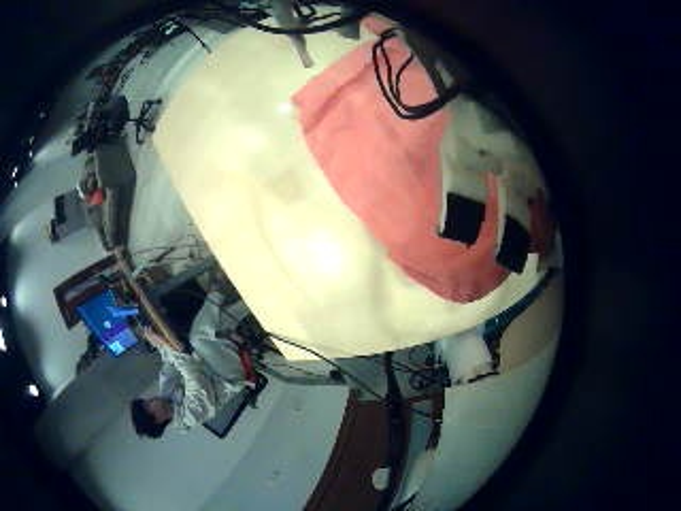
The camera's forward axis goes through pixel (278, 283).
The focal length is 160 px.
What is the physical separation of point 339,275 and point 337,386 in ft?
5.87

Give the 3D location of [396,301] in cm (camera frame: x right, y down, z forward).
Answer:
(19.0, 2.9, 21.9)

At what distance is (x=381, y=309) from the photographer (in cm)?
23.8

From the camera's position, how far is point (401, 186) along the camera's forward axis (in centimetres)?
14.8

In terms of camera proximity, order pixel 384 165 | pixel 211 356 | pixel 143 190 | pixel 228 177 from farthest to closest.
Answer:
pixel 143 190 > pixel 211 356 > pixel 228 177 > pixel 384 165

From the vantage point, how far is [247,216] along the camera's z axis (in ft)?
0.89

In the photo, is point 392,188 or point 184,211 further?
point 184,211

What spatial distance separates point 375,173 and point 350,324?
9.87 inches

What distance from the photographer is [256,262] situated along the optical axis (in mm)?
312

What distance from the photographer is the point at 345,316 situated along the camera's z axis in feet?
0.91

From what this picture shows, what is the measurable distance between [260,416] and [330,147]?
7.482 feet

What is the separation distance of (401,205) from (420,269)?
93 mm

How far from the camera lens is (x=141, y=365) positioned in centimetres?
154.9

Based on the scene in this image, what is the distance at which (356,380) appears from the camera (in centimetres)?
27.9

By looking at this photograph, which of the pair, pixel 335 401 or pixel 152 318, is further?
pixel 335 401

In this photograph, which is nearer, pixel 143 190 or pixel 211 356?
pixel 211 356

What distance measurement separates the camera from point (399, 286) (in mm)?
208

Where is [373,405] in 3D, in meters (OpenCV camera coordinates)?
(0.898, 1.158, 1.118)

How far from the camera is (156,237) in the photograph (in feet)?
6.29

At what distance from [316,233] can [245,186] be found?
14.5 cm

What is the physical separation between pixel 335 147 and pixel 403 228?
0.14 m

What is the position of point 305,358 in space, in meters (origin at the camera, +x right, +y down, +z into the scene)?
(0.070, 0.197, 0.389)

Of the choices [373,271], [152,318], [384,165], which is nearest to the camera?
[384,165]
